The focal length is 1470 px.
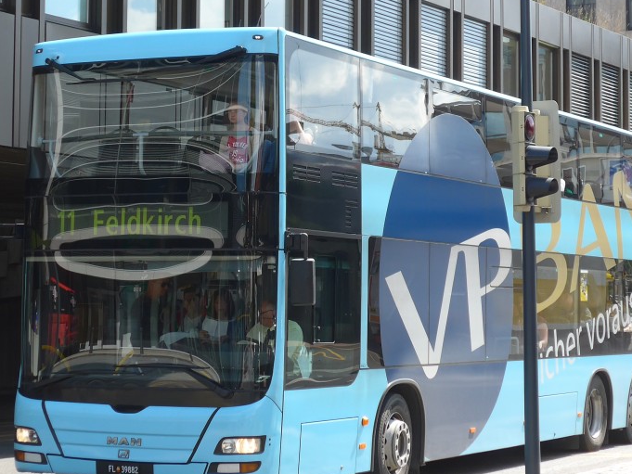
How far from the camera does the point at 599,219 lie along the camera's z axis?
18801 mm

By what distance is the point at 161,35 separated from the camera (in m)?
12.3

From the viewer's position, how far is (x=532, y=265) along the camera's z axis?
42.8ft

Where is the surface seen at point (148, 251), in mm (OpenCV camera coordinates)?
(-1353, 120, 11907)

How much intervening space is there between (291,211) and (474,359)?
4.03 m

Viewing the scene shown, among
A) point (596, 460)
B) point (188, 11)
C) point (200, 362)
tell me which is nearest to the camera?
point (200, 362)

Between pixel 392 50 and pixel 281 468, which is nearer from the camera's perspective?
pixel 281 468

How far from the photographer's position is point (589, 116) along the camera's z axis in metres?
36.2

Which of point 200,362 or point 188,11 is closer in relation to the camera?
point 200,362

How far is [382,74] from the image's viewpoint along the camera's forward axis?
1386 centimetres

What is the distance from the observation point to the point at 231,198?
11765 millimetres

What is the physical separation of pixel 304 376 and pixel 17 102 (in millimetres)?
7808

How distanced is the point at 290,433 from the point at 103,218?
7.67 feet

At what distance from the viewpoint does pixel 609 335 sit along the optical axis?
1898 cm

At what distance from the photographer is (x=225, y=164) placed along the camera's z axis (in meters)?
11.8

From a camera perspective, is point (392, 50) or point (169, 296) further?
point (392, 50)

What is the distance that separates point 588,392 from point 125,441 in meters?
8.20

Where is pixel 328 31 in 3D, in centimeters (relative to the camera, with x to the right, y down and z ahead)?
(22, -353, 2511)

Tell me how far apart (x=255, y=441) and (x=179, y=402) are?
2.30 ft

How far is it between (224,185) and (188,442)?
2.07 metres

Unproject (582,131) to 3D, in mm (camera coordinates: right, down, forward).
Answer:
(3361, -1335, 18540)

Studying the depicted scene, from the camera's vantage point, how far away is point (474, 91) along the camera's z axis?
1586 cm

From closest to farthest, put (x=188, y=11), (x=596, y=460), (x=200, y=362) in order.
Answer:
(x=200, y=362) < (x=596, y=460) < (x=188, y=11)
